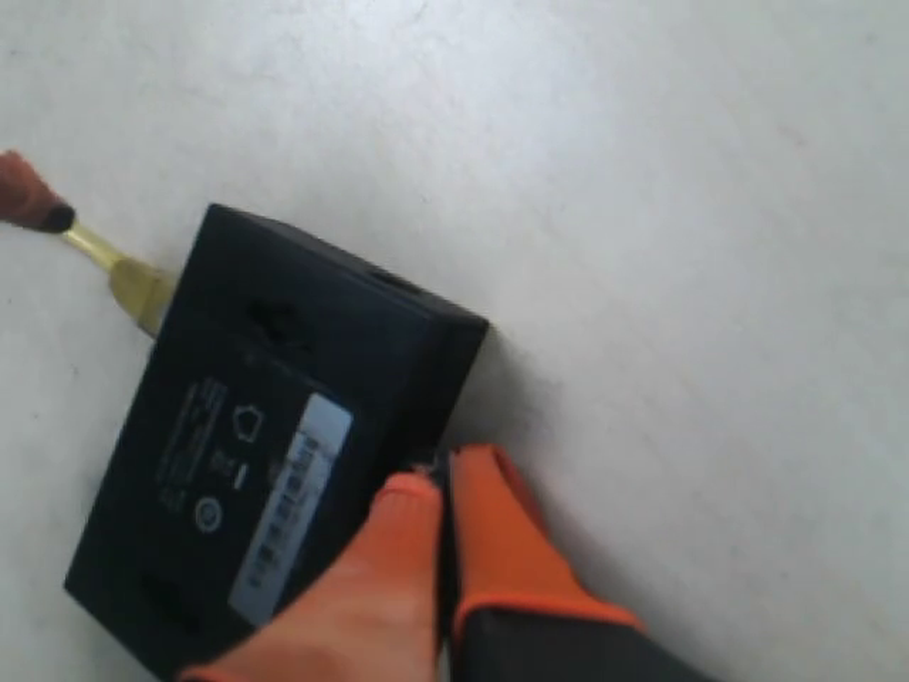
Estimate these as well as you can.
### Tell me whether the pale barcode label at (320, 436) is left or right of the end effector.
left

### wrist view, fingers at the pale barcode label at (320, 436), up or down?
Up, in the image.

### Distance of the pale barcode label at (320, 436) from the lens?
I'd estimate 10.2 centimeters.

